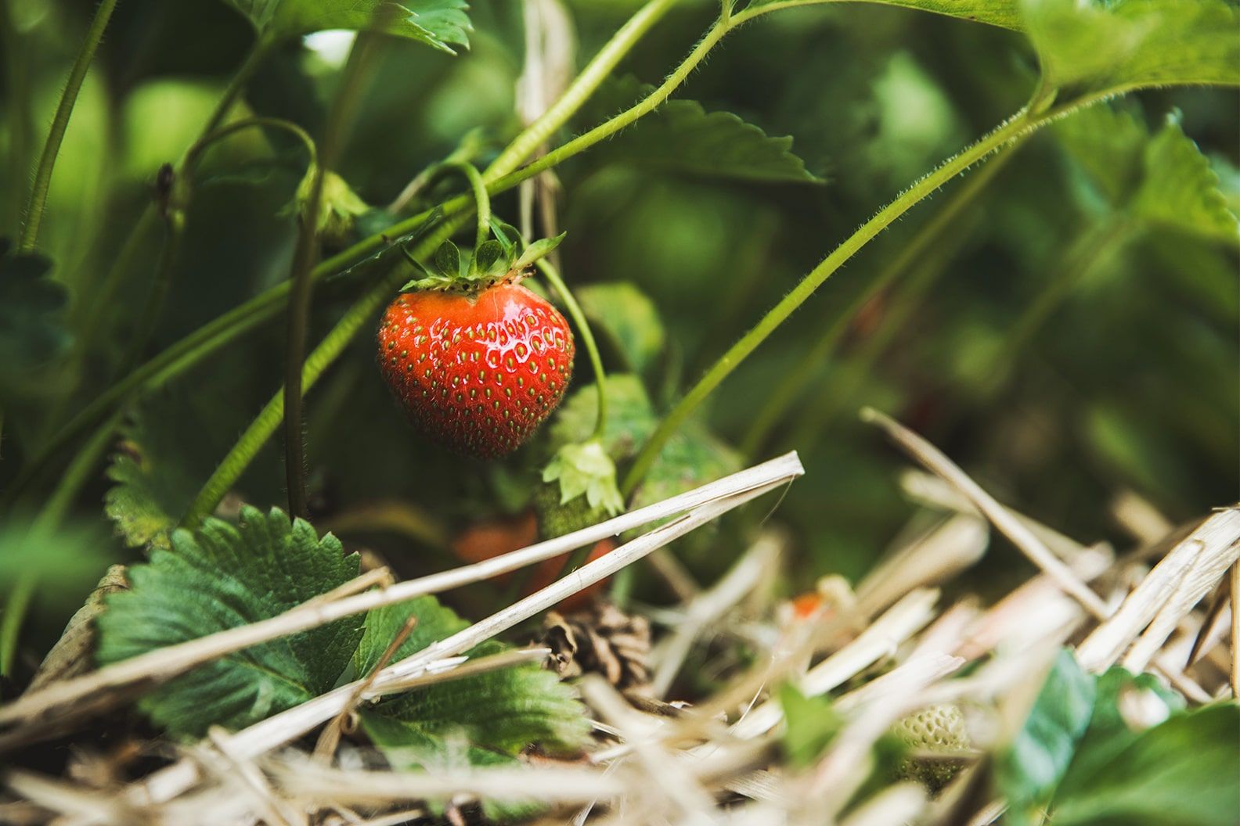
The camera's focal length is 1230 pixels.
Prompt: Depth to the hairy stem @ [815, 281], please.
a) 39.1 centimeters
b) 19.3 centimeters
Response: b

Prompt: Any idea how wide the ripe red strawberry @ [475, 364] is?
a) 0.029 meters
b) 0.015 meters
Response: a

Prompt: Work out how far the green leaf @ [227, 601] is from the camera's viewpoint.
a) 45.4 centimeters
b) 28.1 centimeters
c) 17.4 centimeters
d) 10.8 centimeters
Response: c

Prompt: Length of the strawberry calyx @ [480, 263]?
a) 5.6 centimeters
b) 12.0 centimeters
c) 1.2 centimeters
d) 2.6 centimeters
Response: d

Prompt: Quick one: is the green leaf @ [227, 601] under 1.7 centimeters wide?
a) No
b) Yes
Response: a

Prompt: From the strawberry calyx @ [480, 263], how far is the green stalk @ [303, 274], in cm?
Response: 2.6 centimeters

